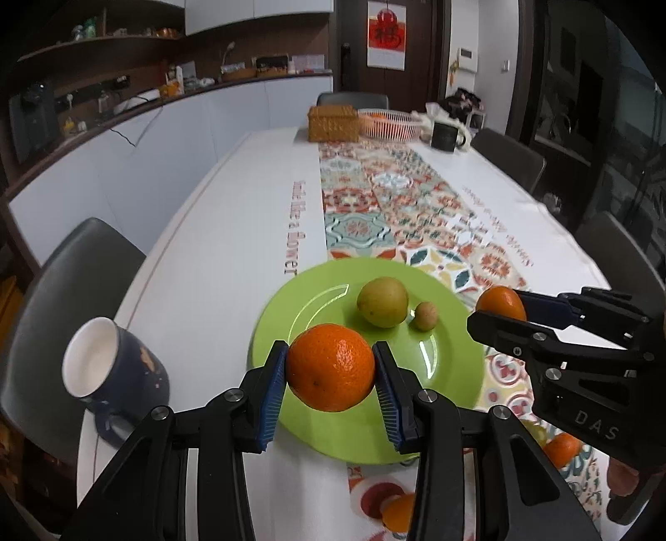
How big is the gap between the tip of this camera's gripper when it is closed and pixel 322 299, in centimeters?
14.1

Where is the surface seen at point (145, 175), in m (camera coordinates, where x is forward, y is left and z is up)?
(0.837, 0.813, 0.474)

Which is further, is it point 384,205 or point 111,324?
point 384,205

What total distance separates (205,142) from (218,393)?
1.715m

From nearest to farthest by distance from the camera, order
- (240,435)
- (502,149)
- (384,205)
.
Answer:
(240,435)
(384,205)
(502,149)

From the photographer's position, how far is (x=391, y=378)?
0.278 feet

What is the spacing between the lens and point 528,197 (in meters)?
0.524

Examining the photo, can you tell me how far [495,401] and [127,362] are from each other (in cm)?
32.5

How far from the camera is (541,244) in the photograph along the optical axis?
0.371 m

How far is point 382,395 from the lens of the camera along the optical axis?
3.53 inches

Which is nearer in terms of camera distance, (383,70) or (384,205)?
(384,205)

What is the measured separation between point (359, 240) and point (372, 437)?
10.27 inches

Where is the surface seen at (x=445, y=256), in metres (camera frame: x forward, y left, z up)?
(0.336, -0.163, 0.038)

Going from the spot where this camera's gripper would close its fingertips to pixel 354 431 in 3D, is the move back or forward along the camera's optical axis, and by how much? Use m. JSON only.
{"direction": "forward", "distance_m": 0.044}

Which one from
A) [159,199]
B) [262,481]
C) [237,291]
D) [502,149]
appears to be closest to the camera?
[262,481]

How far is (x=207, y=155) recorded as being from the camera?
4.648 feet

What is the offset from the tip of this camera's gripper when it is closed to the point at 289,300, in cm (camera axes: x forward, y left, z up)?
(12.9, 4.1, 1.7)

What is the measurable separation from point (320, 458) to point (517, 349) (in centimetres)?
16.3

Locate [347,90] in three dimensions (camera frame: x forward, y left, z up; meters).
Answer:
(1.731, -0.147, 1.642)

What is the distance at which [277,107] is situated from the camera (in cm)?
143.8

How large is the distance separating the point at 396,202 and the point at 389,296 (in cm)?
27.6

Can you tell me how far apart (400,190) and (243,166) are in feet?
1.314

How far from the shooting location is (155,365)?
0.186 m

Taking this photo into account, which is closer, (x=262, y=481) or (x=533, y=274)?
(x=262, y=481)

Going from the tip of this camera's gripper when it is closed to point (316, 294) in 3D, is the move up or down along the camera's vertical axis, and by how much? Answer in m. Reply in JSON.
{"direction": "up", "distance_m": 0.023}

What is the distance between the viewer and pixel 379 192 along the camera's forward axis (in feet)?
1.523

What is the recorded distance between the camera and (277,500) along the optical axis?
143 millimetres
